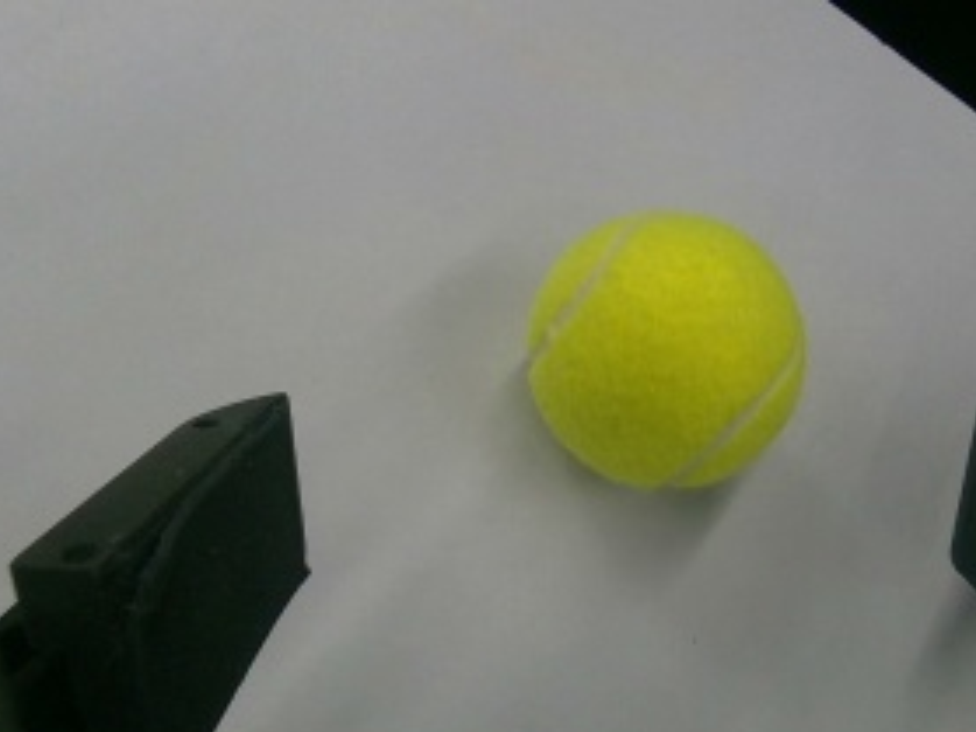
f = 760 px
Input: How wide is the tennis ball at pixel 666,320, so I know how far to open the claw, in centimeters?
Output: 6.1 centimeters.
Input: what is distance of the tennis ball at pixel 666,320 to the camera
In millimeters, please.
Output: 156 millimeters.
